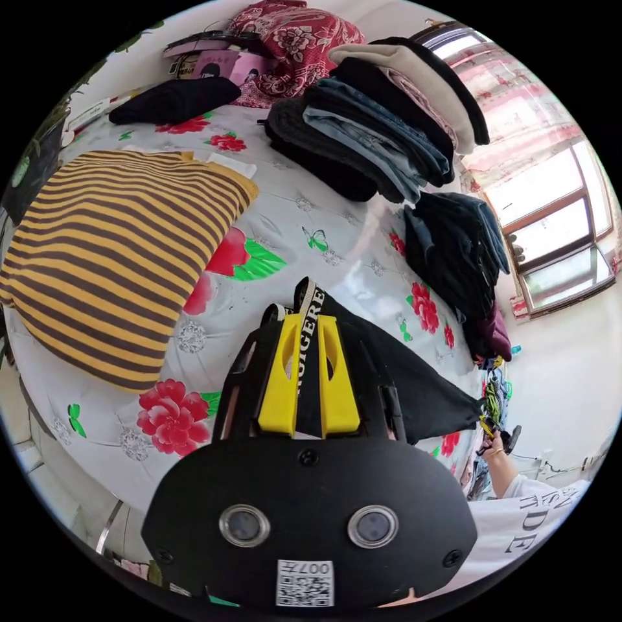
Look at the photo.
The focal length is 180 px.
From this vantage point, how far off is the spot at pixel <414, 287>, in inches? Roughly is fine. About 19 in.
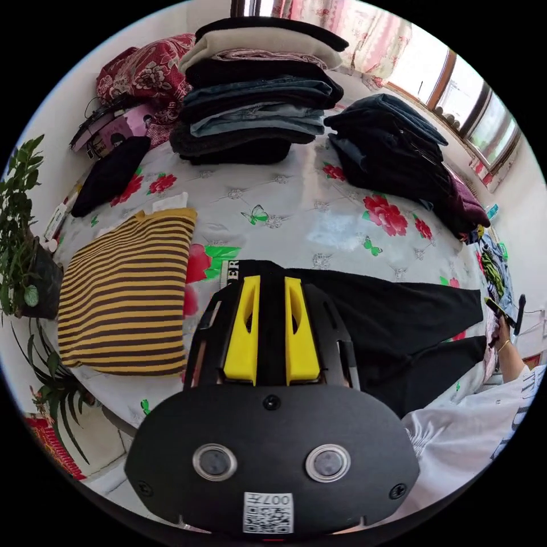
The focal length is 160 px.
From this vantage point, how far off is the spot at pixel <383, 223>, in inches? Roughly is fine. About 15 in.
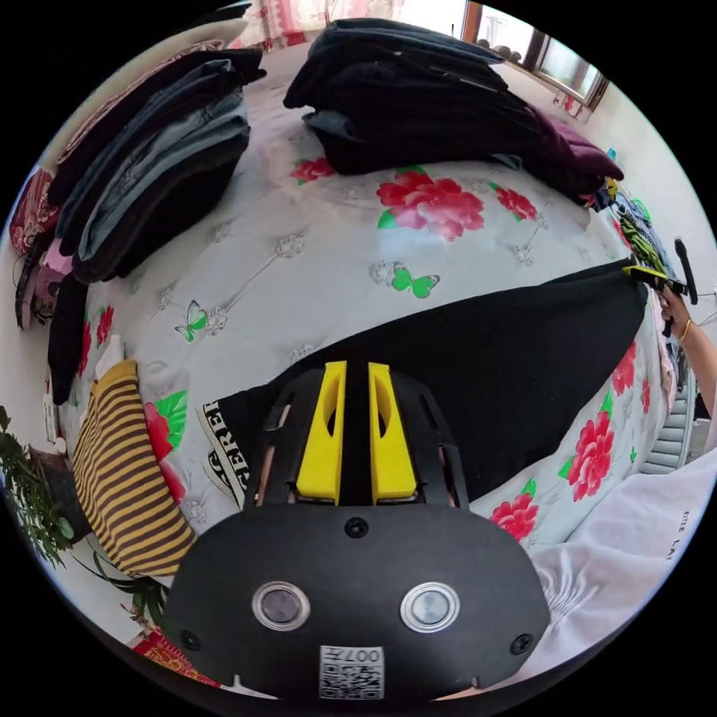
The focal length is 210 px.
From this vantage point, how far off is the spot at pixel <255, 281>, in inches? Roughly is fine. About 9 in.
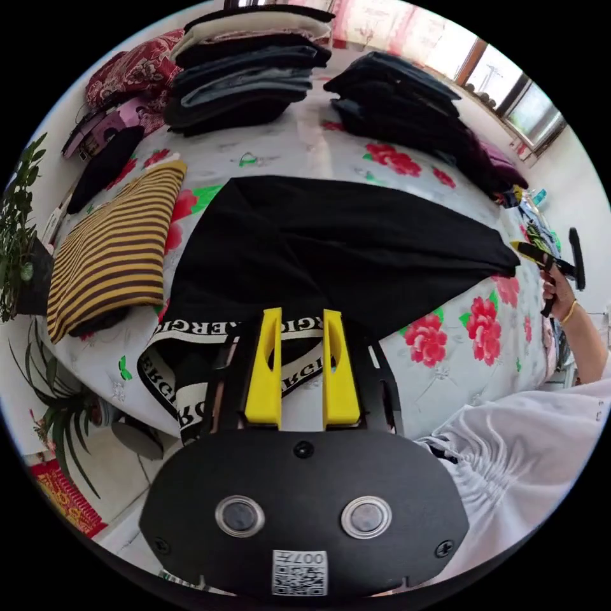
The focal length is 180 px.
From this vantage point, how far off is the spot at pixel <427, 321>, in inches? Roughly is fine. About 10 in.
